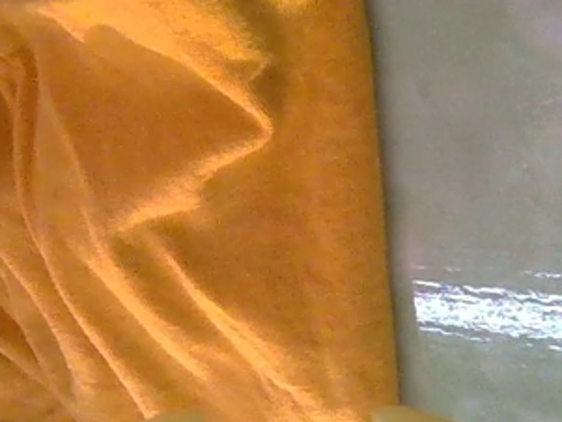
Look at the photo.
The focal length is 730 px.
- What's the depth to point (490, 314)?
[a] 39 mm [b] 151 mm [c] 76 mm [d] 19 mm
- [b]
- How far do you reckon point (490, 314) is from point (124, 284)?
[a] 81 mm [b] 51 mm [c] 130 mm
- [a]
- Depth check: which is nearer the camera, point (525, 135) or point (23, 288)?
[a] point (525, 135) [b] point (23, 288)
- [a]
